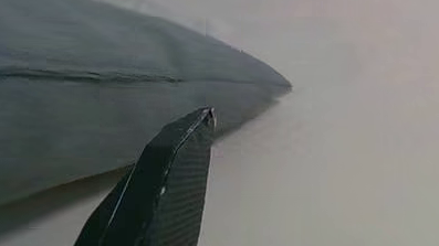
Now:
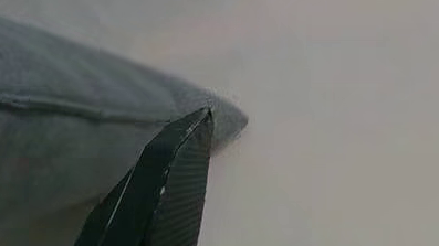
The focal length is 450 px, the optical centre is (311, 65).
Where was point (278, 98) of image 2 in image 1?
[403, 80]
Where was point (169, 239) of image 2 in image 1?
on the gripper
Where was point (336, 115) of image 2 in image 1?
out of view
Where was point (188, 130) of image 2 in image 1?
on the gripper
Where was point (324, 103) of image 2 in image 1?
out of view
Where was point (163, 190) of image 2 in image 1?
on the gripper
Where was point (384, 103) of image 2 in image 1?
out of view
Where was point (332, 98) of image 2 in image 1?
out of view
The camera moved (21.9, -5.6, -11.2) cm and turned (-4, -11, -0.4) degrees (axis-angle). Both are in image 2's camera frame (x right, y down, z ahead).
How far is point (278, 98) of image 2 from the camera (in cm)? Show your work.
Match in image 1: (403, 80)
Lens distortion: small
With the camera's turn undone = (403, 80) rotated by (4, 11, 0.4) degrees = (498, 49)
Disparity in x = 498 - 278 = 220 px
Pixels from centre = 498 - 311 = 187 px
Depth = (focal length × move right - pixels from centre × move ahead) / disparity = (450 × 21.9 - 187 × (-11.2)) / 220 = (9855 - (-2094.4)) / 220 = 11949.4 / 220 = 54.3 cm
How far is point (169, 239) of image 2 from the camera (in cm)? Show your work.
Match in image 1: it moves with the camera, so can't triangulate
Depth by eye ≈ 7.9 cm
